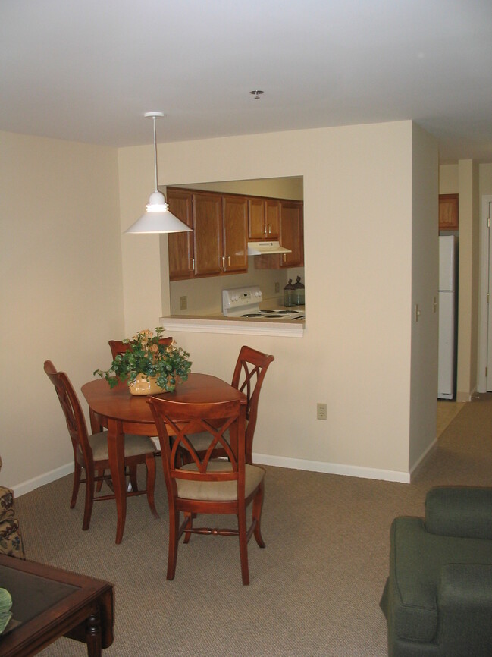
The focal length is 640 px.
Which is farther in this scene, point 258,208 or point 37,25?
point 258,208

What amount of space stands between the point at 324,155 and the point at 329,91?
1205 millimetres

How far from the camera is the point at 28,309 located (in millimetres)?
4360

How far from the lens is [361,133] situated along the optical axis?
4.27 metres

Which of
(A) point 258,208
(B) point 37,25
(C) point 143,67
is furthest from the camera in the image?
(A) point 258,208

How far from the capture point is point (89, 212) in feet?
16.0

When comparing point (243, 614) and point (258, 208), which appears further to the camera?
point (258, 208)

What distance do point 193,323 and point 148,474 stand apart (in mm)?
1455

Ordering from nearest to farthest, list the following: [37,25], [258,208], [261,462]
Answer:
[37,25] → [261,462] → [258,208]

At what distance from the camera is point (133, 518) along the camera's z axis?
3.99m

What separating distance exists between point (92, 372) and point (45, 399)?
53cm

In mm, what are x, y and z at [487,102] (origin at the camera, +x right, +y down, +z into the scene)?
(1347, -1257, 3588)

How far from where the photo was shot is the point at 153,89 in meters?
3.07

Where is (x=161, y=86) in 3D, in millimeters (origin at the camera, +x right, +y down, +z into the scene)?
(-395, -1134, 3025)

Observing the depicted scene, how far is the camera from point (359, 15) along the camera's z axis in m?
2.12

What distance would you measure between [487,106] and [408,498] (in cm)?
244

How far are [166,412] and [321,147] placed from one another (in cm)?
231

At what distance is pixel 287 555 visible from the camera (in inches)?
136

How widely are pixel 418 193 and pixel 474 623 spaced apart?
9.69 feet

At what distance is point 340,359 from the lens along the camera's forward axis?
14.9 feet

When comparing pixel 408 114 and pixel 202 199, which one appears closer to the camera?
pixel 408 114

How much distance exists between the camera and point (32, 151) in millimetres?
4324

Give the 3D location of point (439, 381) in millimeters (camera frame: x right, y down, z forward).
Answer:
(2026, 560, 6753)
